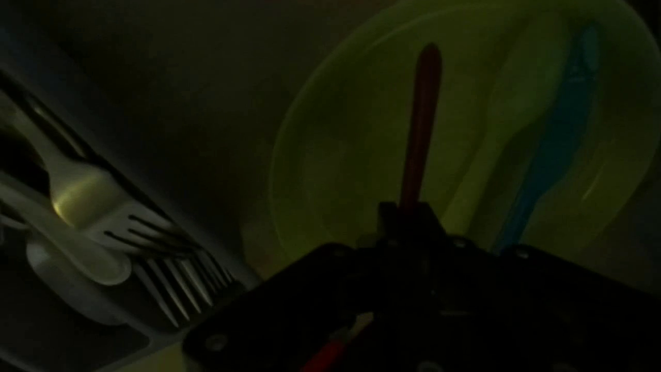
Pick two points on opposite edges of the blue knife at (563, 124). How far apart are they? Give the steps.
True span: about 9.6 cm
Opposite edges: (524, 229), (597, 35)
Span in the image = sqrt((597 - 524)^2 + (229 - 35)^2) = 207 px
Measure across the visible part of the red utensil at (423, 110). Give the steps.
True span: about 6.6 cm
Opposite edges: (411, 211), (432, 43)
Span in the image = sqrt((432 - 411)^2 + (211 - 43)^2) = 169 px
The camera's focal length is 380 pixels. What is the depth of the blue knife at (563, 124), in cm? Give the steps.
Distance from the camera = focal length * true span / span in the image = 380 * 9.6 / 207 = 17.6 cm
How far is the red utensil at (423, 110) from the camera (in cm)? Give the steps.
Distance from the camera = focal length * true span / span in the image = 380 * 6.6 / 169 = 14.8 cm
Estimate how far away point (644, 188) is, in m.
0.206
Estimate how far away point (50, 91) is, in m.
0.111
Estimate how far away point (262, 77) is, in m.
0.159
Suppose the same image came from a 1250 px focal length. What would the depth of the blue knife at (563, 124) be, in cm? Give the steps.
Distance from the camera = focal length * true span / span in the image = 1250 * 9.6 / 207 = 58.0 cm
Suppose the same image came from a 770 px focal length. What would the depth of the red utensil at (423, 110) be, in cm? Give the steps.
Distance from the camera = focal length * true span / span in the image = 770 * 6.6 / 169 = 30.1 cm
